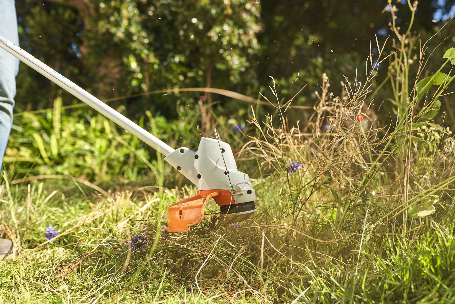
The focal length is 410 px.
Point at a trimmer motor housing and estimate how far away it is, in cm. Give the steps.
Pixel: (209, 183)
Opposite edges: (189, 230), (223, 142)
Size in pixels = √((223 − 189)² + (230 − 142)²) = 94 px
True size ≈ 23.0 cm
Depth = focal length × true size ÷ size in pixels = 410 × 23.0 ÷ 94 = 100.3 cm
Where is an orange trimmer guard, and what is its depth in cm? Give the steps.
Pixel: (189, 211)
Opposite edges: (166, 228), (222, 190)
Size in pixels = √((222 − 166)² + (228 − 190)²) = 68 px
True size ≈ 15.7 cm
Depth = focal length × true size ÷ size in pixels = 410 × 15.7 ÷ 68 = 94.7 cm
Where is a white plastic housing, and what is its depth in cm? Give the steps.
Pixel: (212, 169)
Opposite edges: (174, 150), (255, 193)
Size in pixels = √((255 − 174)² + (193 − 150)²) = 92 px
True size ≈ 22.4 cm
Depth = focal length × true size ÷ size in pixels = 410 × 22.4 ÷ 92 = 99.8 cm
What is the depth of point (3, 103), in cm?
119.6
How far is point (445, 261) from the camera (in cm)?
82.2
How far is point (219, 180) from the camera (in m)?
0.989
